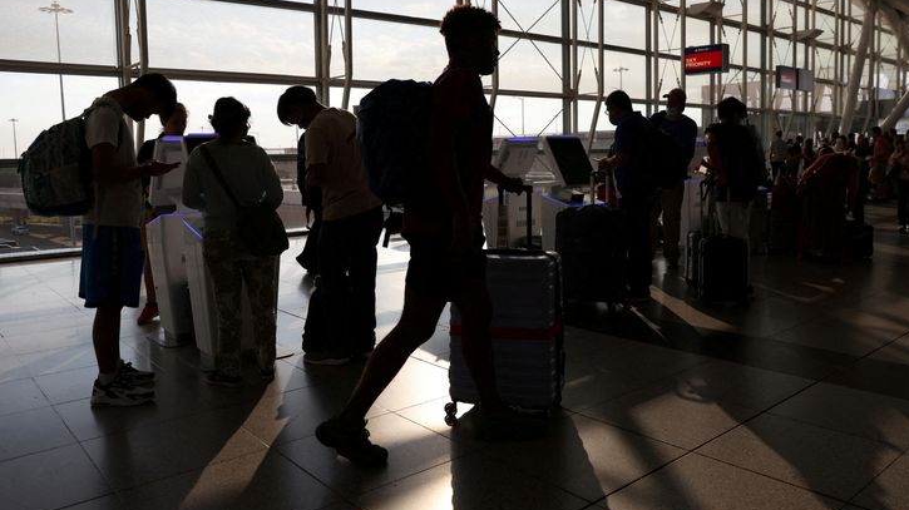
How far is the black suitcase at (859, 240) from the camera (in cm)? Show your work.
Opposite edges: (859, 221), (859, 259)
Real size ≈ 36.7 cm
Apparent size = 259 - 221 = 38 px
Focal length ≈ 730 px
Depth = focal length · real size / apparent size = 730 · 36.7 / 38 = 705.0 cm
